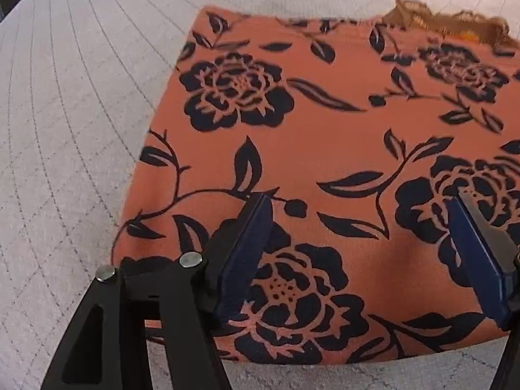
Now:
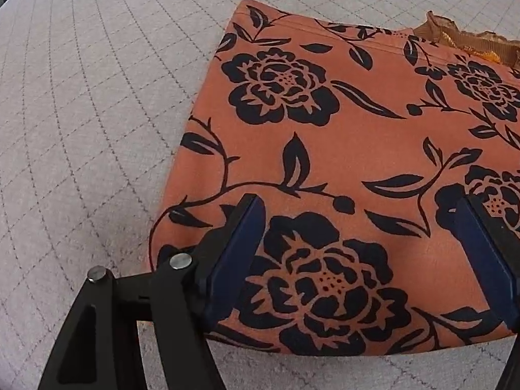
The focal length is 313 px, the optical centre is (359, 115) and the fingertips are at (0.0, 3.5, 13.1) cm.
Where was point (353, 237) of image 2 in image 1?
[304, 241]
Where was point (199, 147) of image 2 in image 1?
[155, 159]
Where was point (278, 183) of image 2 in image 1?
[229, 189]
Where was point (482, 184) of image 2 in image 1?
[451, 176]
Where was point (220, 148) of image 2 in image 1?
[174, 159]
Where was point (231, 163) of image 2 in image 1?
[183, 173]
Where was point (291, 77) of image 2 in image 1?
[246, 79]
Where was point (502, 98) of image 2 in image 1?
[479, 79]
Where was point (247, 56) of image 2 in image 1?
[205, 63]
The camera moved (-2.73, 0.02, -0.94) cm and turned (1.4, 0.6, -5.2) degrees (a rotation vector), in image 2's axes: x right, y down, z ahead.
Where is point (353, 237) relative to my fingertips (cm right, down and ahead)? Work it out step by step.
Match in image 1: (304, 241)
Lens distortion: small
With the camera's turn undone = (304, 241) rotated by (-1.4, -0.6, 5.2) degrees = (288, 244)
Parallax in x = 288 − 353 = -65 px
Pixels from centre = 288 − 359 = -71 px
Depth = (focal length × move right − pixels from centre × move ahead) / parallax = (313 × (-2.73) − (-71) × (-0.94)) / (-65) = (-854.49 − 66.74) / (-65) = -921.23 / (-65) = 14.2 cm
Right of the camera ≈ -0.3 cm
Down from the camera ≈ 5.9 cm
From the fingertips = (right, down, depth) − fingertips = (-0.3, 5.9, 14.2) − (0.0, 3.5, 13.1) = (-0.3, 2.4, 1.1) cm
Would closing now pinch that exact spot? no
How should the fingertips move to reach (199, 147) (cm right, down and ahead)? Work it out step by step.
Match in image 1: (155, 159)
Lens distortion: too large to triangulate
Estimated depth ≈ 14.3 cm
Right of the camera ≈ -8.1 cm
Down from the camera ≈ 1.6 cm
From the fingertips = (right, down, depth) − fingertips = (-8.1, 1.6, 14.3) − (0.0, 3.5, 13.1) = (-8.1, -1.9, 1.2) cm
Would closing now pinch that exact spot? no
